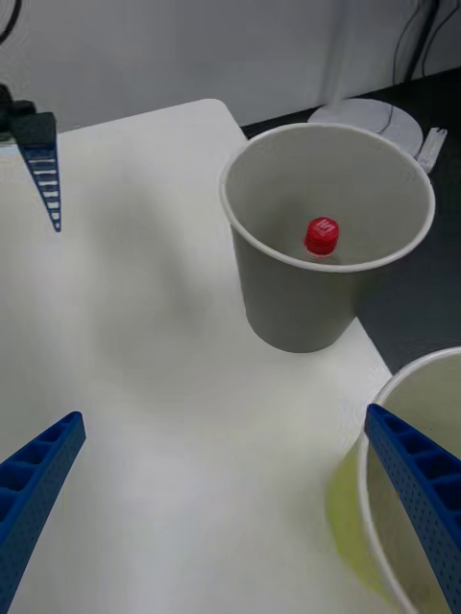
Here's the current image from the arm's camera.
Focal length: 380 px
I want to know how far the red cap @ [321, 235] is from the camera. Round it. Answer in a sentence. From the lens, the red cap @ [321, 235] is about 34 cm away.
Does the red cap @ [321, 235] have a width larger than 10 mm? yes
